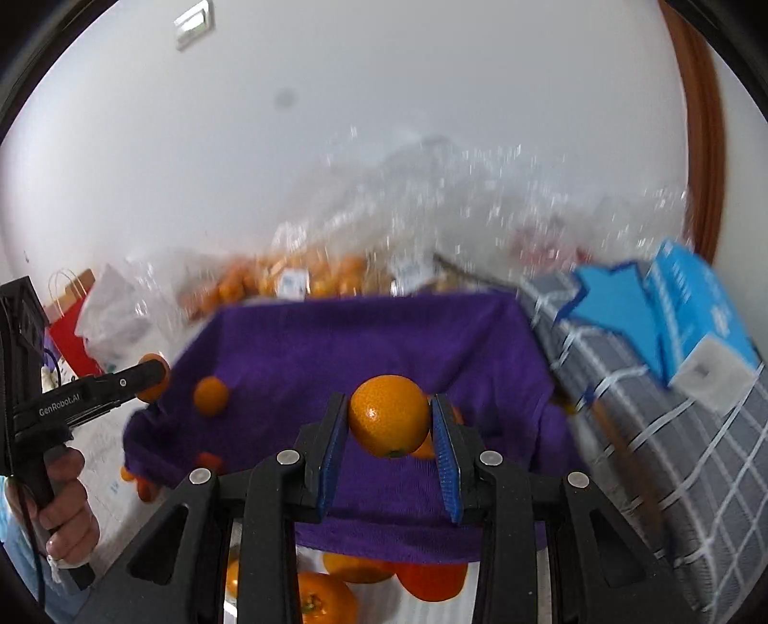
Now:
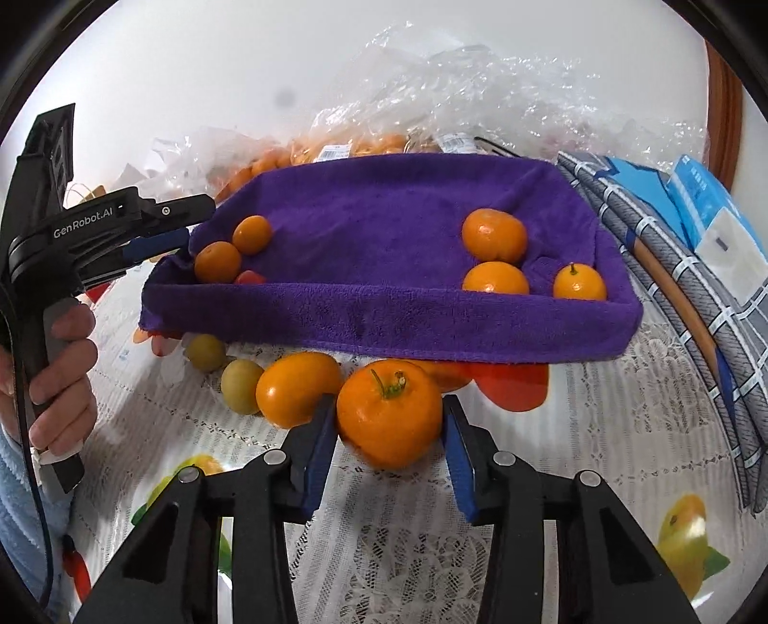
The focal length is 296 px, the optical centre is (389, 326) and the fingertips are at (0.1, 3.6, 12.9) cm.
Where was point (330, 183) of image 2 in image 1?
[285, 328]
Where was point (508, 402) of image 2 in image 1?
[424, 593]
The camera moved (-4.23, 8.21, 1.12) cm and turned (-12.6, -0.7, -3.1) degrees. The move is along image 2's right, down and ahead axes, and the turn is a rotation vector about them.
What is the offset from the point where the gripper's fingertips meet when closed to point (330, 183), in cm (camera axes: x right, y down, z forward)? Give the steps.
Match in image 1: (285, 328)
Lens distortion: too large to triangulate
Estimated depth ≈ 28.6 cm
Right of the camera ≈ -6.4 cm
Down from the camera ≈ -15.3 cm
Offset = (right, down, depth) − fingertips = (-6.4, -15.3, 28.6) − (0.1, 3.6, 12.9) = (-6.5, -18.9, 15.7) cm
Would the fingertips close on that exact spot? no
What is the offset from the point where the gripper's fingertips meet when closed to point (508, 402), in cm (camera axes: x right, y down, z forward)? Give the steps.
Match in image 1: (424, 593)
Lens distortion: large, but it mostly cancels out here
With the camera's turn undone = (424, 593) rotated by (12.6, 0.7, 3.1) degrees = (411, 495)
Parallax in x = 411 − 508 = -97 px
Pixels from centre = 411 − 389 = 22 px
Depth = (focal length × move right − pixels from centre × move ahead) ÷ parallax = (296 × (-4.23) − 22 × 1.12) ÷ (-97) = (-1252.08 − 24.64) ÷ (-97) = -1276.72 ÷ (-97) = 13.2 cm
Right of the camera ≈ 5.7 cm
Down from the camera ≈ 3.7 cm
Offset = (right, down, depth) − fingertips = (5.7, 3.7, 13.2) − (0.1, 3.6, 12.9) = (5.6, 0.1, 0.3) cm
Would the fingertips close on that exact spot? no
